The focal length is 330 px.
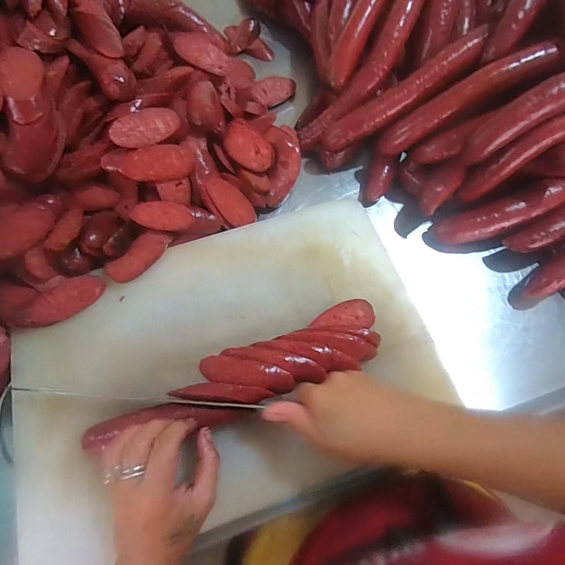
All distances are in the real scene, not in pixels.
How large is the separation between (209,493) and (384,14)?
57.6 cm

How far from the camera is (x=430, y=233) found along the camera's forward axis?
1.447 feet

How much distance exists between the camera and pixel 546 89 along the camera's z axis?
0.34 meters

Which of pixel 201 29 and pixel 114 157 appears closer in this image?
pixel 114 157

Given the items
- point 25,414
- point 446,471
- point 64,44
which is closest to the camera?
point 446,471

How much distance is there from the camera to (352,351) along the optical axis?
33.9 centimetres

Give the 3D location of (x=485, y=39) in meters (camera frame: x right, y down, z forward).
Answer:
(0.239, -0.287, 0.395)

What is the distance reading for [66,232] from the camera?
36.5cm

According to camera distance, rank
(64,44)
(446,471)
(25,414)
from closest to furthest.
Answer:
1. (446,471)
2. (25,414)
3. (64,44)

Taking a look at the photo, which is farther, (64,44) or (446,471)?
(64,44)

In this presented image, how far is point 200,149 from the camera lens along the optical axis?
421 millimetres

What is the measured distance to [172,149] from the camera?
39.4 centimetres

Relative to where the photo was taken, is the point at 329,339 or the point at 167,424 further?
the point at 329,339

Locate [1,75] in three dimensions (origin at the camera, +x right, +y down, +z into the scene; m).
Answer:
(-0.275, -0.202, 0.327)

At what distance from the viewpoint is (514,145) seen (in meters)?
0.37

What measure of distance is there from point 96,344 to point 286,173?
31.4 centimetres

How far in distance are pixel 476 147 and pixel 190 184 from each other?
0.34 m

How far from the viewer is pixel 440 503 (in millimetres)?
262

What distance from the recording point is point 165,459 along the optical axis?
25.7cm

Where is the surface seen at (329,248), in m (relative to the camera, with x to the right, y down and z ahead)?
(0.058, -0.041, 0.411)

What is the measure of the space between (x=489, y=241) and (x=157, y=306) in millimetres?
414

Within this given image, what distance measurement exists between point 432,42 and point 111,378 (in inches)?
22.04

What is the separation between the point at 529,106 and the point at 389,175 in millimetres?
159
